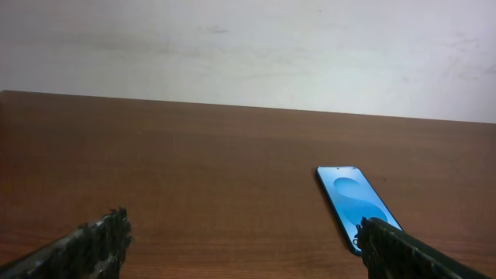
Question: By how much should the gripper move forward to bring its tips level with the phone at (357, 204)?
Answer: About 20.0 centimetres

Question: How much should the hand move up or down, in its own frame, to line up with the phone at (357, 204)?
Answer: Down 15.9 centimetres

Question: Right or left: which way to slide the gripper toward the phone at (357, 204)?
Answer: Right

